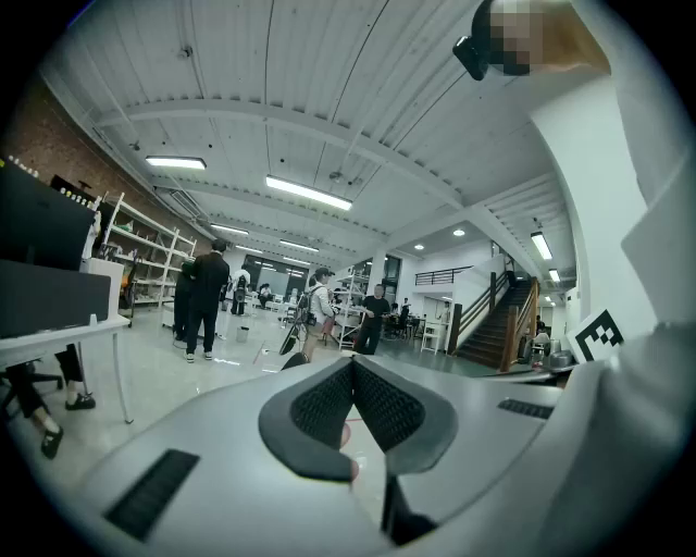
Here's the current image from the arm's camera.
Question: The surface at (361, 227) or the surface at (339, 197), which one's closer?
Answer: surface at (339, 197)

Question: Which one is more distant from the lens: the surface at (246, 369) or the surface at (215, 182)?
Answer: surface at (215, 182)

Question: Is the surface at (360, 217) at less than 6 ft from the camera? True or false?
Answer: false

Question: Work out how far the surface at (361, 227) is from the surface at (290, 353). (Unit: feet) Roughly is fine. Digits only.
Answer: 10

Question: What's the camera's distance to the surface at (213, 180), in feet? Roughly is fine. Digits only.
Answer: 8

